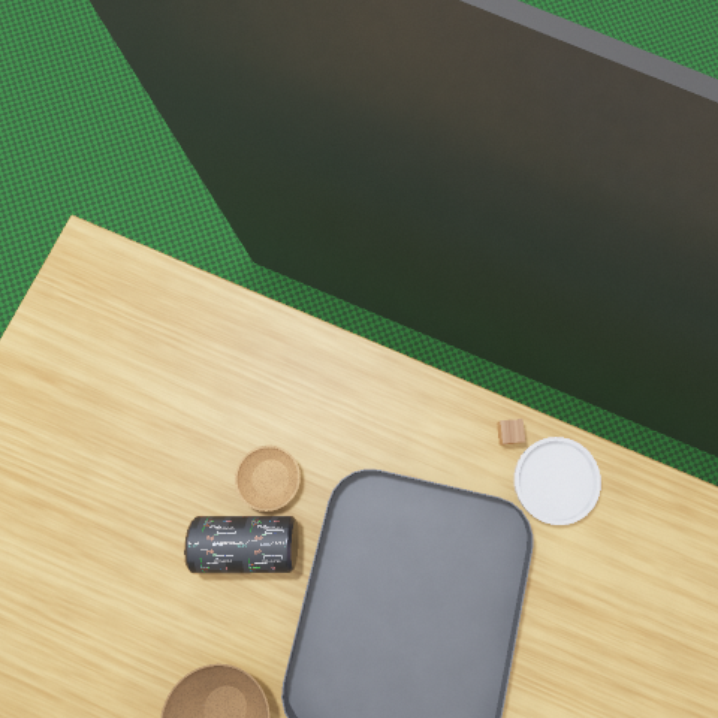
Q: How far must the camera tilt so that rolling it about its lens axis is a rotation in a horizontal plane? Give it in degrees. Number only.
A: 12
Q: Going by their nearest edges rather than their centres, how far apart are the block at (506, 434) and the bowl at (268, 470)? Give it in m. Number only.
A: 0.256
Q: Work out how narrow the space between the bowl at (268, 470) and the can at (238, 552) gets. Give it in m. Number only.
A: 0.007
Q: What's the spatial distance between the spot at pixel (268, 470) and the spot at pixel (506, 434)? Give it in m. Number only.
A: 0.305
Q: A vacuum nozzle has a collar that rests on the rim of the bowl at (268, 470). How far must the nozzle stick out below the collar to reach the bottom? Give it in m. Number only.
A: 0.020
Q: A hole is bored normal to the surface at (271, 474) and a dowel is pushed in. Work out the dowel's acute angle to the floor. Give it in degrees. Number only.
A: 90
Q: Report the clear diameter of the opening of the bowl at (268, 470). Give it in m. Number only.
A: 0.075
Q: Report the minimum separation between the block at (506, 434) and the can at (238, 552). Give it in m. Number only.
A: 0.271
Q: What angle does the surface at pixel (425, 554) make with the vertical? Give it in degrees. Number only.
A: 90
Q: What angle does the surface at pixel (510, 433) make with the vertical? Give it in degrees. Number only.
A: 89
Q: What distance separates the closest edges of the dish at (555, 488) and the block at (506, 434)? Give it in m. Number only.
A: 0.009
